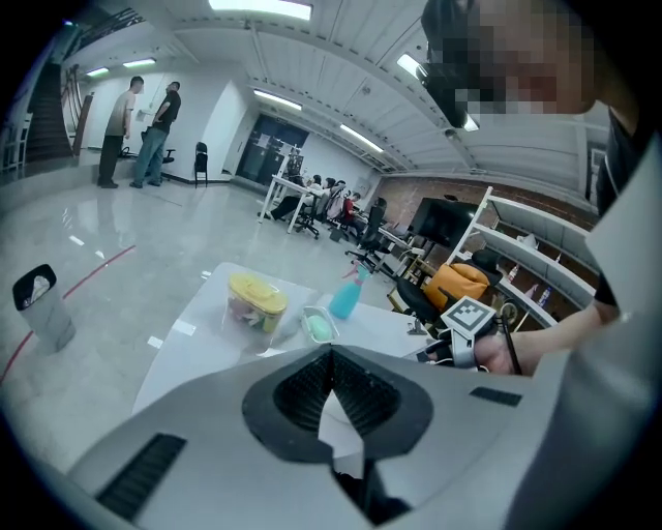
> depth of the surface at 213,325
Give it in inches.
11.2 in
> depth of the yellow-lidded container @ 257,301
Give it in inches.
11.7 in
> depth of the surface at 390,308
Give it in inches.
71.6 in
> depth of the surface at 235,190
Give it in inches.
142.3 in
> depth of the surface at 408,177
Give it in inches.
148.1 in
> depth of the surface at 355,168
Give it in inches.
174.6 in
